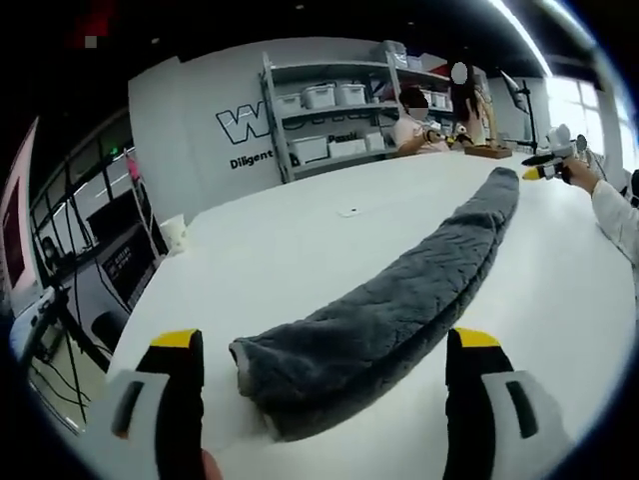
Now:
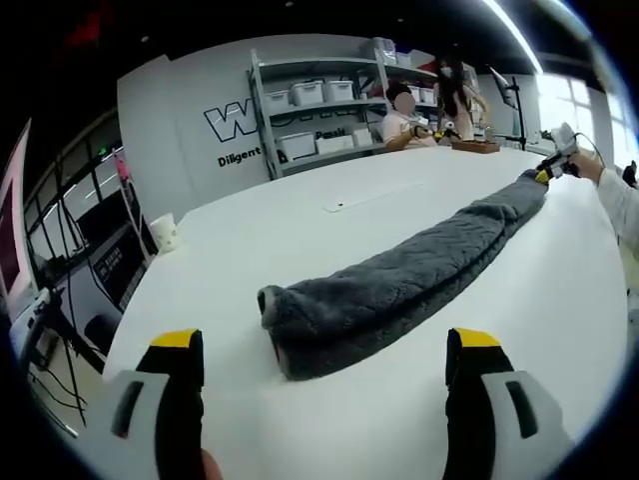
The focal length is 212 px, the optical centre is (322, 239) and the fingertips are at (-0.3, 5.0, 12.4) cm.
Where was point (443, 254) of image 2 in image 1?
[439, 277]
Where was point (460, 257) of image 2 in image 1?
[458, 278]
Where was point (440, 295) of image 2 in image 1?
[442, 326]
